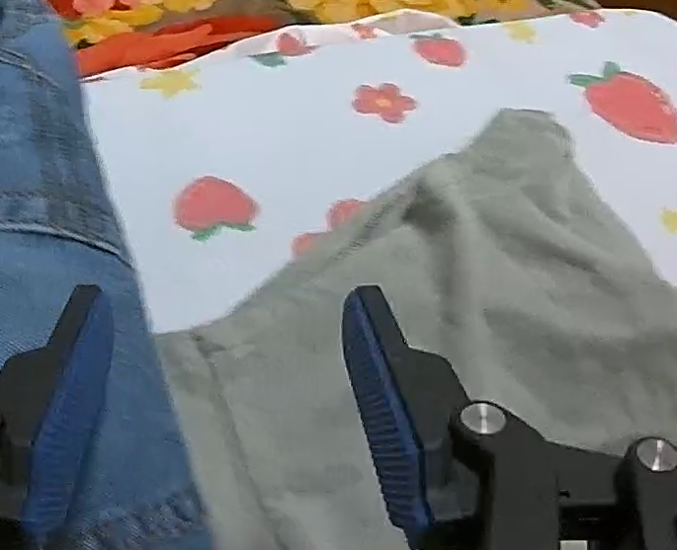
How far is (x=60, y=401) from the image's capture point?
3.27 inches

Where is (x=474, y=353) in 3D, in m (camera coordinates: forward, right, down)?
(0.220, 0.050, 0.030)

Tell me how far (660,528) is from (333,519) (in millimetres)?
131

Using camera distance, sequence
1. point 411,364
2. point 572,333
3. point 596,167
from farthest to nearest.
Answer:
1. point 596,167
2. point 572,333
3. point 411,364

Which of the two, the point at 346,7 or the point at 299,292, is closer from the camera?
the point at 299,292

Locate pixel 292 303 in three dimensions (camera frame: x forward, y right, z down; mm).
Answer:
(228, -17, 11)

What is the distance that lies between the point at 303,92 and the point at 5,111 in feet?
0.62

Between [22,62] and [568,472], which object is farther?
[22,62]

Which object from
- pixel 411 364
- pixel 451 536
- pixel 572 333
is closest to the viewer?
pixel 451 536

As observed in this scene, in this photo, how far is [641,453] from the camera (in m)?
0.08

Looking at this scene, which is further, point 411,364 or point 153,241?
point 153,241

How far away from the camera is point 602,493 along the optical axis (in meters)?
0.08

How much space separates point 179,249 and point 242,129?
0.08 m

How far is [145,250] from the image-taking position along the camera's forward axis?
236 millimetres

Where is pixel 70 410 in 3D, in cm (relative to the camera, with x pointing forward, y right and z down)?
(8.7, -4.0, 2.2)

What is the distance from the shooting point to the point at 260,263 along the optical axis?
24.0 cm

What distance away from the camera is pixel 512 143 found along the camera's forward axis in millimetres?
272

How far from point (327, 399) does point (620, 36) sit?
0.36 metres

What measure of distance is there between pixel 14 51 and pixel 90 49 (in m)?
0.68

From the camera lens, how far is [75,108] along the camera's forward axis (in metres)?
0.16

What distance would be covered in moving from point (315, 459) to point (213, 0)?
0.83m

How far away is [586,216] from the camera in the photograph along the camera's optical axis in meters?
0.25

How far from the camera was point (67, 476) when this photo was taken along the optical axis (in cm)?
8.3
